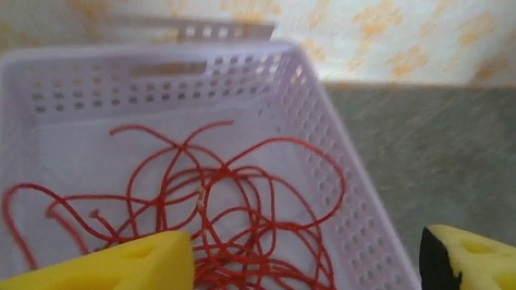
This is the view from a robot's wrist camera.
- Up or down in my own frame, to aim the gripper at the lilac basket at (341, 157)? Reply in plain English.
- In the gripper's own frame, the vertical direction toward the lilac basket at (341, 157) is down.
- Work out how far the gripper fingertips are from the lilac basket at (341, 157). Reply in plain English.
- Right now, the lilac basket at (341, 157) is 27.6 centimeters from the gripper tips.
